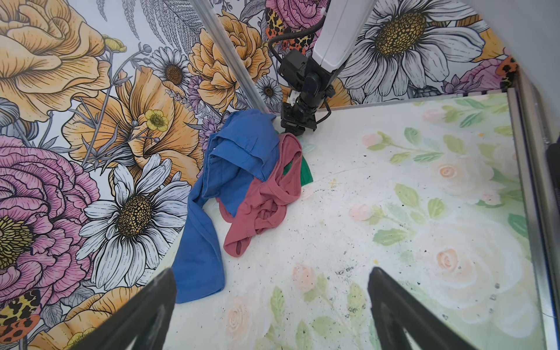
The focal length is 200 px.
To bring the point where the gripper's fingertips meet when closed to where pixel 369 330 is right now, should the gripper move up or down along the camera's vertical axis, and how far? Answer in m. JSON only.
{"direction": "down", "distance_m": 0.162}

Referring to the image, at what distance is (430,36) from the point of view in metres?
0.438

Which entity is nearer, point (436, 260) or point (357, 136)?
point (436, 260)

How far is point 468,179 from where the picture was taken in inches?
13.03

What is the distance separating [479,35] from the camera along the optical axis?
15.86 inches

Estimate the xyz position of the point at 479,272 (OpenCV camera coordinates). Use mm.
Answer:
(273, 129, 261)

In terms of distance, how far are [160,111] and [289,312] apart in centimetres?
57.0

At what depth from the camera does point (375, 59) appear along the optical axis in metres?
0.523

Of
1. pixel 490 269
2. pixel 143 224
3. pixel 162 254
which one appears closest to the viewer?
pixel 490 269

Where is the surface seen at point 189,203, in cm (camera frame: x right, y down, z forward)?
(-23.9, 9.1, 55.6)

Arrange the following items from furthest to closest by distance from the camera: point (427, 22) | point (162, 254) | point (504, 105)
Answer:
1. point (162, 254)
2. point (427, 22)
3. point (504, 105)

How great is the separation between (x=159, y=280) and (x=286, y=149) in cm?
46.9

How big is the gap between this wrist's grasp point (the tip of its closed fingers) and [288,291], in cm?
31.0

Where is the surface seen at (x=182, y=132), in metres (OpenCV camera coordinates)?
(-0.287, -0.107, 0.617)

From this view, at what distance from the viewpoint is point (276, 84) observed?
74.0 cm

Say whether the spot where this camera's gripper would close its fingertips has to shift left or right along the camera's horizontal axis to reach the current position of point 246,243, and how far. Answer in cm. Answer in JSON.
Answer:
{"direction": "left", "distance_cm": 6.3}

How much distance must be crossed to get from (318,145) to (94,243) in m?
0.607

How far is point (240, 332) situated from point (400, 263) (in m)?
0.296

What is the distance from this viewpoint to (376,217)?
364 millimetres

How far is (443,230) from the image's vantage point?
0.306 meters

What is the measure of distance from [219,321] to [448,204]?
18.00 inches

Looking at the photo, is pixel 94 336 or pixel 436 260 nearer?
pixel 94 336

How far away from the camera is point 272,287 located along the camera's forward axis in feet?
1.234

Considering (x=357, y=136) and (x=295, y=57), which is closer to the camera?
(x=295, y=57)

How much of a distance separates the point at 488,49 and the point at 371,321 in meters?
0.553

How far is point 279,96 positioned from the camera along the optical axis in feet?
2.549

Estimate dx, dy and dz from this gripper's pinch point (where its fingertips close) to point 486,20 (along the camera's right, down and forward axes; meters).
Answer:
(0.216, -0.191, 0.104)
